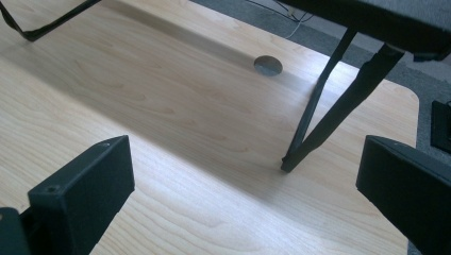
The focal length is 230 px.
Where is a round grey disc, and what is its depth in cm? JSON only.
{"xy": [268, 65], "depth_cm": 38.3}
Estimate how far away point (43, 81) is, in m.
0.331
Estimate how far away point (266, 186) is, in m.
0.281
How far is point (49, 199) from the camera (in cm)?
5.4
